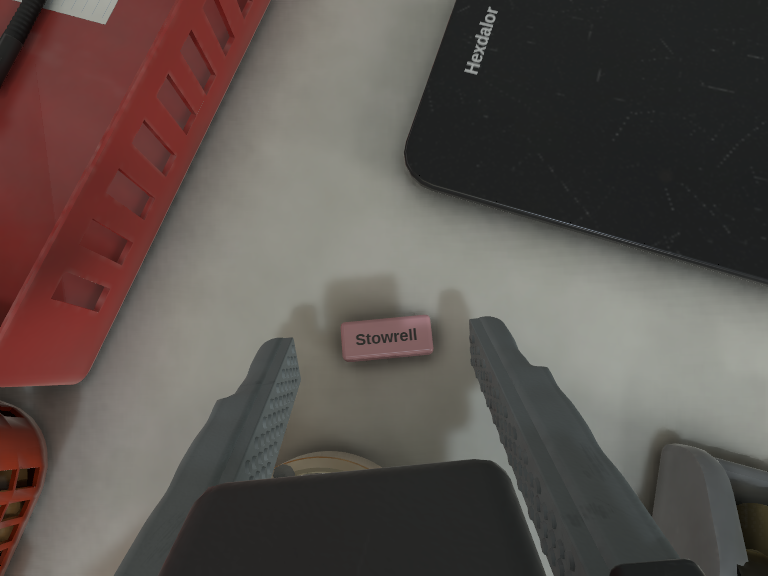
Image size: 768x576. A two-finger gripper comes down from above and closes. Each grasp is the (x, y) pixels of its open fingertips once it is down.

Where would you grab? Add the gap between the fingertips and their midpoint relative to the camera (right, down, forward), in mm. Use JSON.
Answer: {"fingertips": [[385, 299], [389, 383]], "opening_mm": 40, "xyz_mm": [2, 25, 232]}

